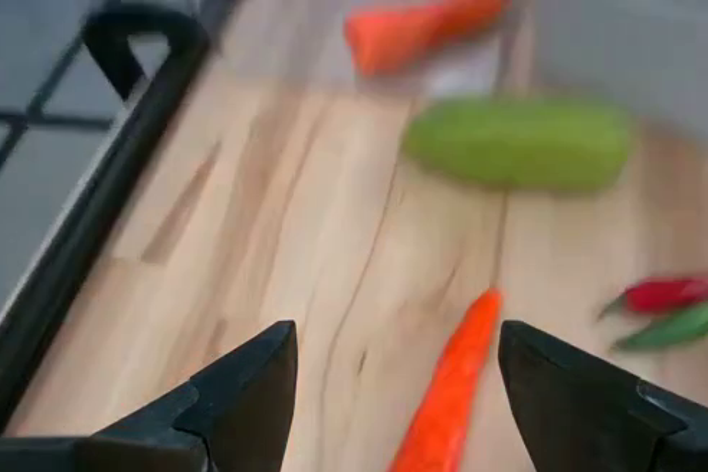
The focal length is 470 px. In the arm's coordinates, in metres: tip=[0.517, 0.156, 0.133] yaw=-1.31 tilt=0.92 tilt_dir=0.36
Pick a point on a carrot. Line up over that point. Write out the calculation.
Carrot: pixel (445, 410)
Where the gripper would land: (412, 438)
Offset right in the picture ≈ 0.015 m
Offset up in the picture ≈ 0.011 m
Picture right, in the arm's axes = (cos(yaw), sin(yaw)) = (cos(-1.31), sin(-1.31)) = (0.258, -0.966)
Picture up, in the arm's axes = (-sin(yaw), cos(yaw)) = (0.966, 0.258)
Move = offset right × picture right + offset up × picture up = 0.015 × (0.258, -0.966) + 0.011 × (0.966, 0.258) = (0.014, -0.012) m
Goal = tip + move = (0.517, 0.156) + (0.014, -0.012) = (0.531, 0.144) m
Length of the move = √(0.014² + (-0.012)²) = 0.018 m
Lined up already (within 0.02 m)? 0.018 < 0.02, so yes
